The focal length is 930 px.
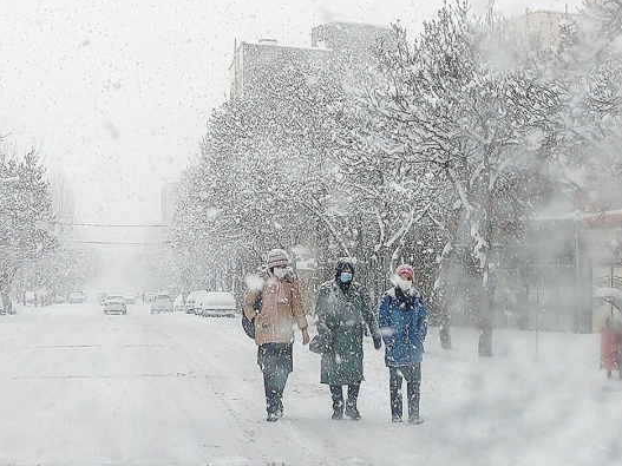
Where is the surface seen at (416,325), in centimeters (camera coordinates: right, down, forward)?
(112, 98, 998)

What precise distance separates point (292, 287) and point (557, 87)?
763cm

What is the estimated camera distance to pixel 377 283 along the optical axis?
97.6ft

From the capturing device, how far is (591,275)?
83.3ft

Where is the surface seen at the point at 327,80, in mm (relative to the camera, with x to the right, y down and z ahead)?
(542, -4997, 30662)

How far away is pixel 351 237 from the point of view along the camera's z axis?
29351mm

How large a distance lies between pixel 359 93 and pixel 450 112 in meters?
4.07

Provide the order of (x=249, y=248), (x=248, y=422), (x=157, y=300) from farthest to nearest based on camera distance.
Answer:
(x=157, y=300) > (x=249, y=248) > (x=248, y=422)

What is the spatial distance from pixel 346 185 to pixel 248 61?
181ft

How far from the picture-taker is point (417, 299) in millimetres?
10058

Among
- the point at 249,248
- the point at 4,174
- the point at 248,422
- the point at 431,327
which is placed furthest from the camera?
the point at 4,174

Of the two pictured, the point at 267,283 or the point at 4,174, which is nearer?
the point at 267,283

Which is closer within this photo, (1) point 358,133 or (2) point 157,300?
(1) point 358,133

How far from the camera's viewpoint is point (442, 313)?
2122 cm

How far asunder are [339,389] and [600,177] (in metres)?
8.62

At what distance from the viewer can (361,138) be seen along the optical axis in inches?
781

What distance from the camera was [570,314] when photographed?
2607cm

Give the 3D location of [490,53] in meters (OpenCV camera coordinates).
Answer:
(3.58, -3.58, 18.68)

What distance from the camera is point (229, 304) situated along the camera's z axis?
51.1 m

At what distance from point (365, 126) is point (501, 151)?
3.47 meters

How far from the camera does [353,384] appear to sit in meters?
10.0

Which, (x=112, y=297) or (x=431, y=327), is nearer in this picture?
(x=431, y=327)

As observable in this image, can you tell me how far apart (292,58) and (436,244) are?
1085 cm
